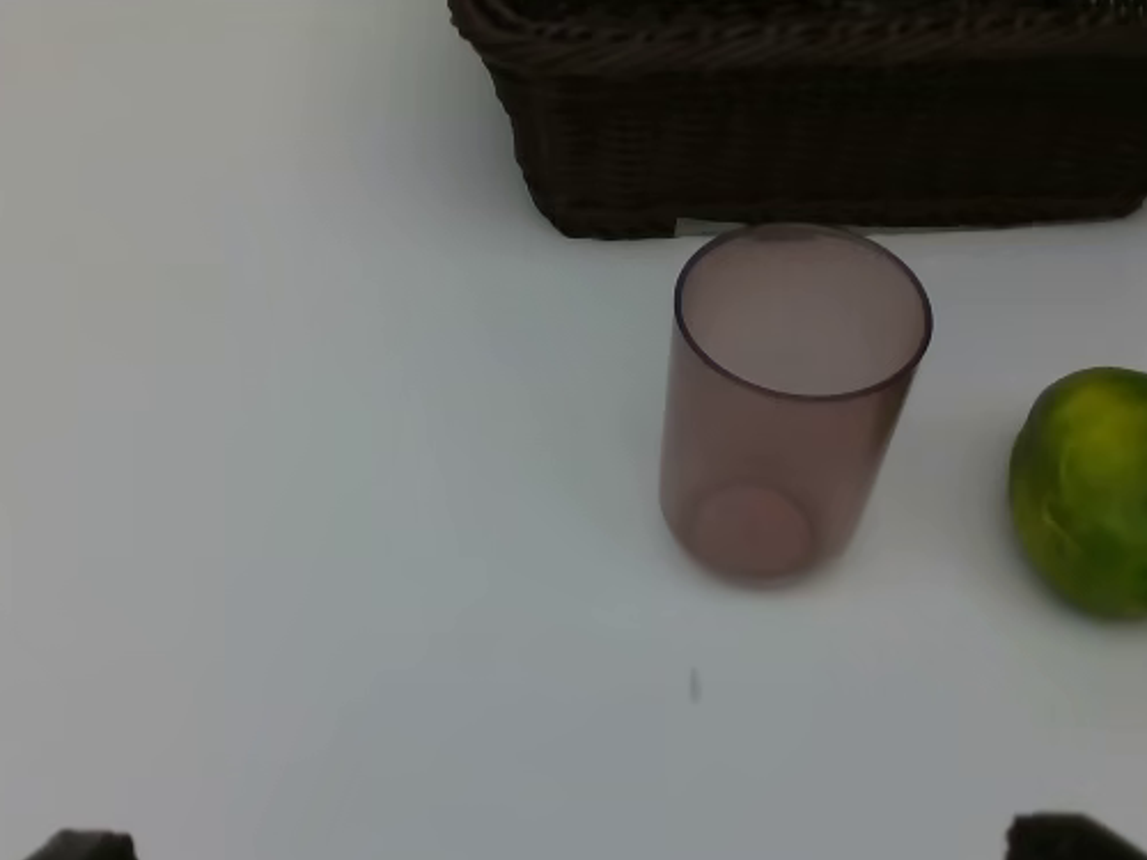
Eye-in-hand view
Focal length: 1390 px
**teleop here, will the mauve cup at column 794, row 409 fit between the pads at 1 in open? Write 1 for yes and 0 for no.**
0

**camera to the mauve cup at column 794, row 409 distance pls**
approx. 35.7 cm

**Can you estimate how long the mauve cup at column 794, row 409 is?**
approx. 10.7 cm

